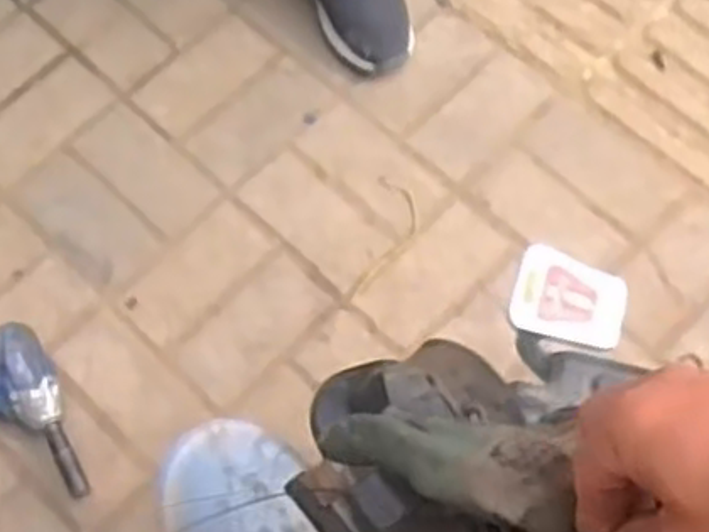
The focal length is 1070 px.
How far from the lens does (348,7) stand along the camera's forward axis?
4.313 ft

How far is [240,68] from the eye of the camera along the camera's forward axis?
134.0 cm

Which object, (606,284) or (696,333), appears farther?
(696,333)

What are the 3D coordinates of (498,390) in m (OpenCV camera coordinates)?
(0.104, 0.091, 0.788)

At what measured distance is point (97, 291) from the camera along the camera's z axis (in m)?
1.226

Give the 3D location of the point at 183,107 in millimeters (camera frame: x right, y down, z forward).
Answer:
(-212, -197, 1317)

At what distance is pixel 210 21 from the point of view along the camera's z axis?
137.2 cm

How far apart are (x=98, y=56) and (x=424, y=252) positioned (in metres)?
0.481

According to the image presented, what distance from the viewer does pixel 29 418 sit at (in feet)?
3.652

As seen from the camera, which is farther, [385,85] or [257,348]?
[385,85]

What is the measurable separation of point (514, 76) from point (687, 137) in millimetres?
219

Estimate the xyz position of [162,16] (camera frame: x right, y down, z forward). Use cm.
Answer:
(-24.7, -32.2, 137.0)

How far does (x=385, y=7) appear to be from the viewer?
4.322 ft

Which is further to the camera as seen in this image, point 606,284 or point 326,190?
point 326,190

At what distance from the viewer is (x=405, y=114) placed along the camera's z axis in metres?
1.338

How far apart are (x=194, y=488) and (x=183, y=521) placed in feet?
0.076

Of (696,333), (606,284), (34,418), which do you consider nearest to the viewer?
(606,284)

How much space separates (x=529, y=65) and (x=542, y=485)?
983 millimetres

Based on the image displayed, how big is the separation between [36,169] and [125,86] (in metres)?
0.154

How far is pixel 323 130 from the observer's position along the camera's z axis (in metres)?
1.311

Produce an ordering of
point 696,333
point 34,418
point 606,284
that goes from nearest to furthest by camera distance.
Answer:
point 606,284, point 34,418, point 696,333

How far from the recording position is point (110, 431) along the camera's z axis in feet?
3.784

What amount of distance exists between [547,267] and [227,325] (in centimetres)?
50.8
